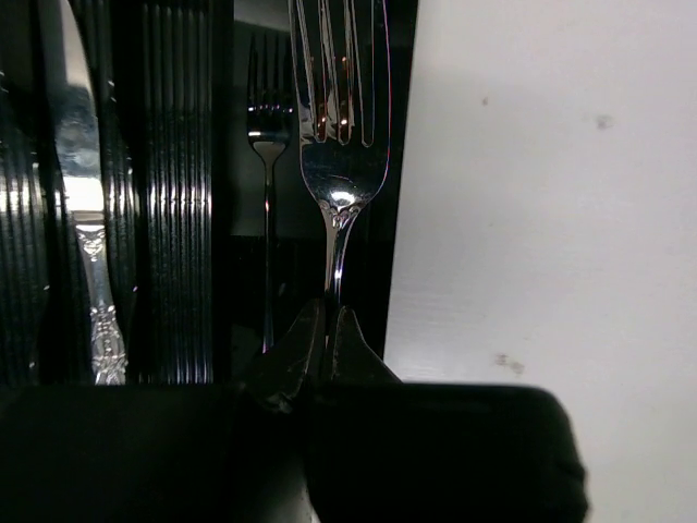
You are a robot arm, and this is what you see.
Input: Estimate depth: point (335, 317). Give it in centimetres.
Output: Roughly 12.6 centimetres.
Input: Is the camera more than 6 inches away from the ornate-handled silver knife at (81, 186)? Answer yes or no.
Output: Yes.
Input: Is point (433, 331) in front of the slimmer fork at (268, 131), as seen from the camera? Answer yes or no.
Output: No.
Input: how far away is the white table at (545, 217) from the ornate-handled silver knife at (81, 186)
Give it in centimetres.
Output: 26.7 centimetres
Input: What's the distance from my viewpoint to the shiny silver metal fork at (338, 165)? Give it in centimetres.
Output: I'd estimate 14.1 centimetres.
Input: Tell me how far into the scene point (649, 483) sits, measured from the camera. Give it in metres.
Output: 0.343 metres or so.
